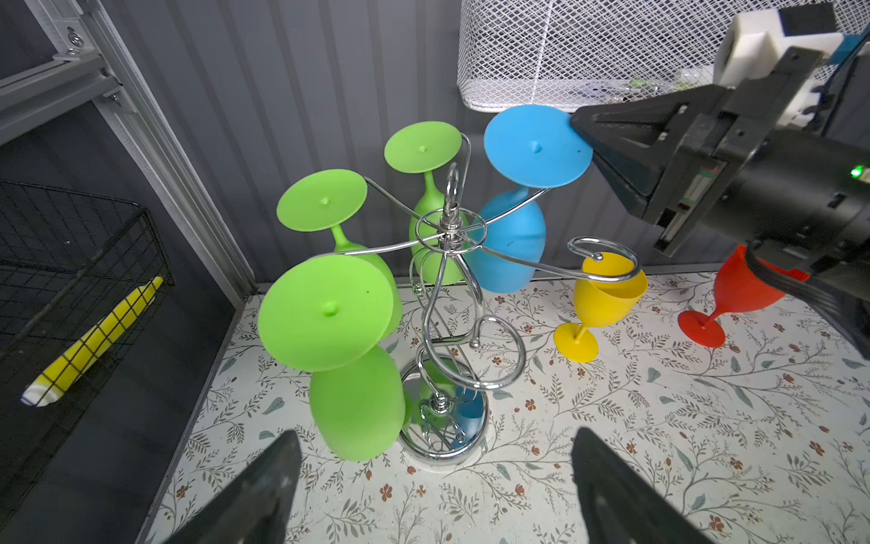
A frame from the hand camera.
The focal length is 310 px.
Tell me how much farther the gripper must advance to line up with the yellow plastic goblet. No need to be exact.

Around 11 inches

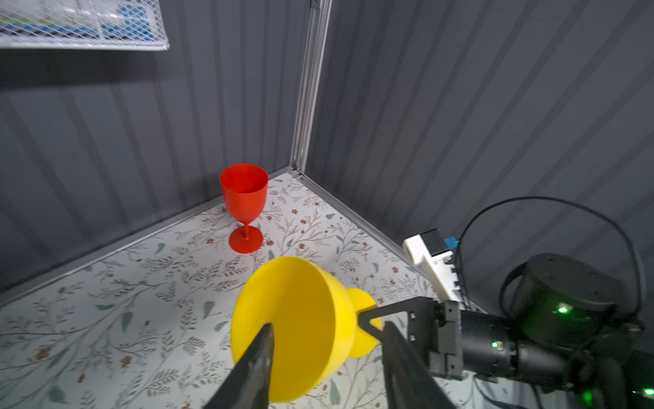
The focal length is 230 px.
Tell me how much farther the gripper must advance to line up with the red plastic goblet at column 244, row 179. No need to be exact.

Around 15 inches

